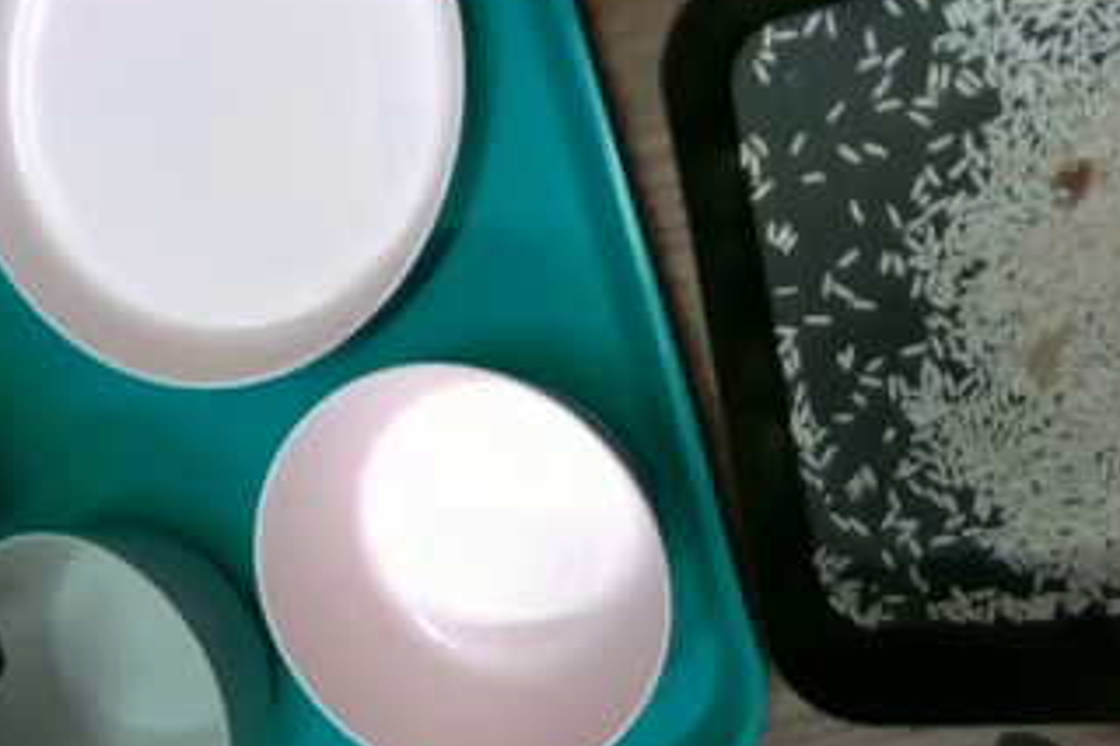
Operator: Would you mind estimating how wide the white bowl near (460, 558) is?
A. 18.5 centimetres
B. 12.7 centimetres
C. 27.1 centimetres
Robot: B
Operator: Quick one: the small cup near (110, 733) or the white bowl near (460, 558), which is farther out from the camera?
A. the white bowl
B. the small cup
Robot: B
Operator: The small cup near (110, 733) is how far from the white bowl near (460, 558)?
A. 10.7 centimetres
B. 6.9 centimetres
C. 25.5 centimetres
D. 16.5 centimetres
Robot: D
